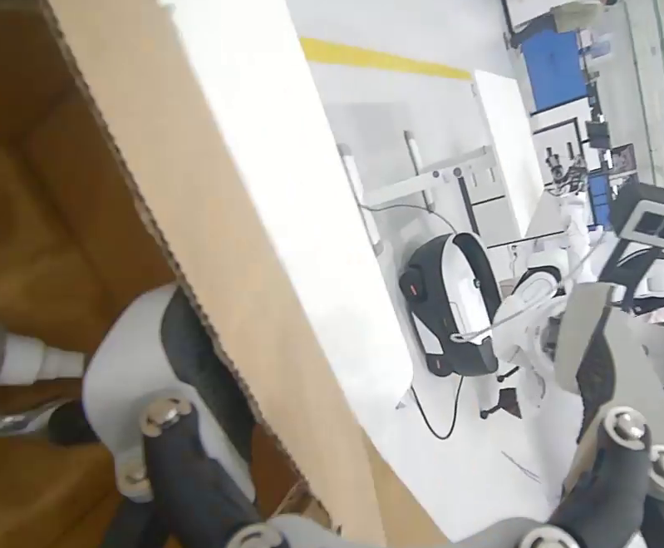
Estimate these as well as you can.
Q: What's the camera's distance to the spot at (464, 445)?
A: Its depth is about 2.16 m.
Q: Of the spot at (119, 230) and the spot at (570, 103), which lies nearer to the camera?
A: The spot at (119, 230) is closest.
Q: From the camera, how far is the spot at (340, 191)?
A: Looks like 0.56 m.
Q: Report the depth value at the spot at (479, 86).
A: The spot at (479, 86) sits about 1.29 m away.
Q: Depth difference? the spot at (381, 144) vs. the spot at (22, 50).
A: About 1.94 m further away.
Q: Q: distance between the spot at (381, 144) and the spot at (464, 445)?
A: Roughly 1.75 m in a straight line.
